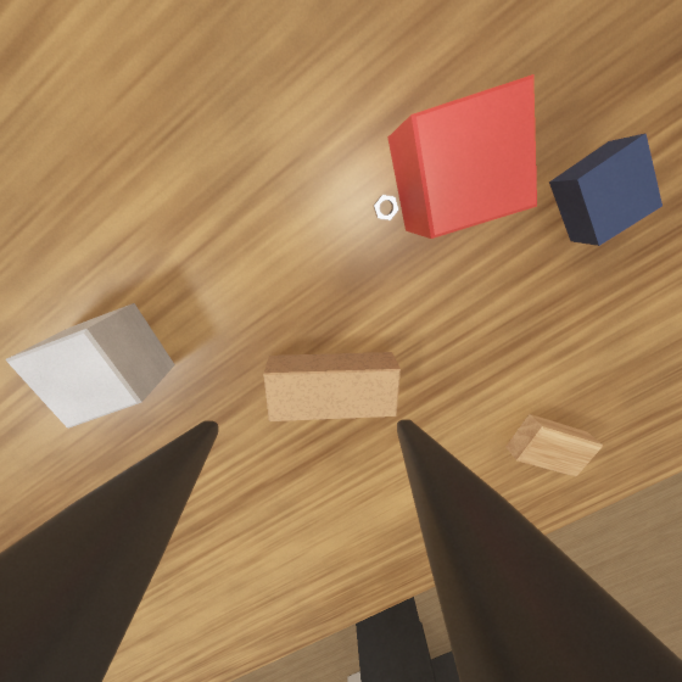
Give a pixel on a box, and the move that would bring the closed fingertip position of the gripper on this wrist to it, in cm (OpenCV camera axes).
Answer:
(331, 386), offset (0.7, -0.8, 4.6)

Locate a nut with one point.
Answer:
(392, 205)

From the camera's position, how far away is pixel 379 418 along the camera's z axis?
7.73 inches

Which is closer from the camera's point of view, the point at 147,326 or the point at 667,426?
the point at 147,326

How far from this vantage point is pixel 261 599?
0.865 ft

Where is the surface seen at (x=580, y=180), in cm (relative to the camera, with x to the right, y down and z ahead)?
(10.1, -6.7, 13.2)

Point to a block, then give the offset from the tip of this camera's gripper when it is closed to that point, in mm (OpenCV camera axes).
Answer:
(95,365), offset (-89, -21, 16)

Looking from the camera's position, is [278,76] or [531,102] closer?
[531,102]

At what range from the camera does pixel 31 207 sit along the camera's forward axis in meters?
0.138

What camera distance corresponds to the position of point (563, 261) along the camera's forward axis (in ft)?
0.537

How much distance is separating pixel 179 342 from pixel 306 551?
18.7 centimetres

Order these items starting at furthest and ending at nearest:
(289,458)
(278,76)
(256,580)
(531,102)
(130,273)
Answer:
(256,580) > (289,458) > (130,273) > (278,76) > (531,102)

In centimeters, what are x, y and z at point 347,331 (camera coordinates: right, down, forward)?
(0.4, -0.5, 17.2)

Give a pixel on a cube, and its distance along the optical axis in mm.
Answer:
(467, 160), 106 mm

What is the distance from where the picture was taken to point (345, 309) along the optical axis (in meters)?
0.166

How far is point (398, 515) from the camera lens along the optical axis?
233 mm

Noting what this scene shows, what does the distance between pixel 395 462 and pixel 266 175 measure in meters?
0.185

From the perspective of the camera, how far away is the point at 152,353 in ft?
0.515

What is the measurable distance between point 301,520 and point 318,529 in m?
0.016

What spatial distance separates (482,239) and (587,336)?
3.60 inches

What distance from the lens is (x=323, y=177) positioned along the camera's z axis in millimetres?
141
